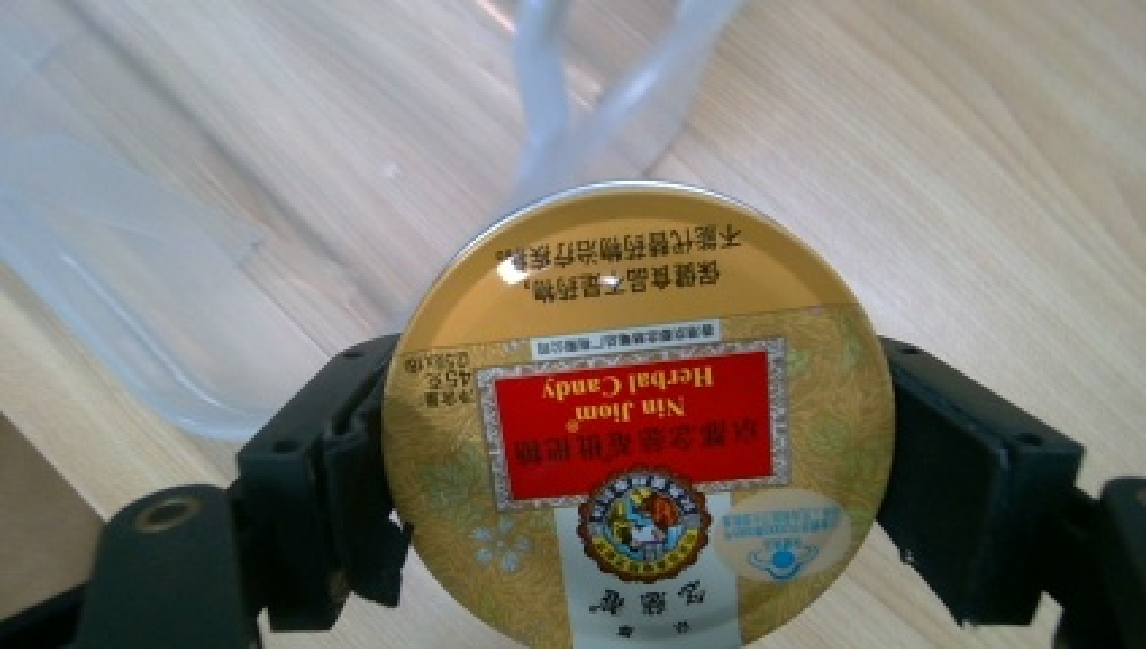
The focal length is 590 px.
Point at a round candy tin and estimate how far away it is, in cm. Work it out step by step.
Location: (639, 415)
Endpoints: (385, 415), (890, 415)
Apparent size = 890 − 385 = 505 px
True size ≈ 6.5 cm
Depth = focal length × true size ÷ apparent size = 590 × 6.5 ÷ 505 = 7.6 cm
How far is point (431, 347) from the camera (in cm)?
7.3
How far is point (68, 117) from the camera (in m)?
0.238
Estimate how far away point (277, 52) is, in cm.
23.8
